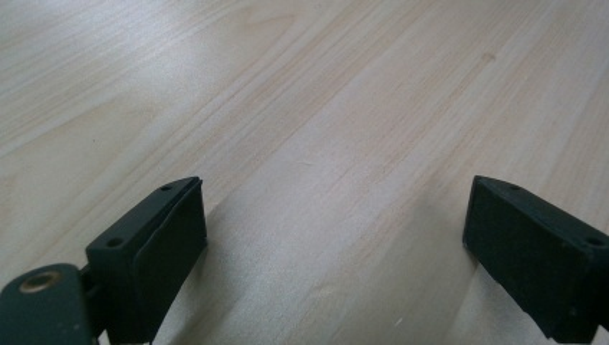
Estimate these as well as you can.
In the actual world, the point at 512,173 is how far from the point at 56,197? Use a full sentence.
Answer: The 3D distance between the point at 512,173 and the point at 56,197 comes to 16.5 centimeters.
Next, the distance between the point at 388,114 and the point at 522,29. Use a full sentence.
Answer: The point at 522,29 lies at a distance from the point at 388,114 of about 9.0 centimeters.
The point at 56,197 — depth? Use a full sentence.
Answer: In this image, the depth of the point at 56,197 is roughly 10.9 centimeters.
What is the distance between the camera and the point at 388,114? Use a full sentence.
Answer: The depth of the point at 388,114 is 12.8 centimeters.
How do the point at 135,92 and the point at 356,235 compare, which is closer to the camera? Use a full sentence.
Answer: For the point at 135,92 versus the point at 356,235, closer to the camera is the point at 356,235.
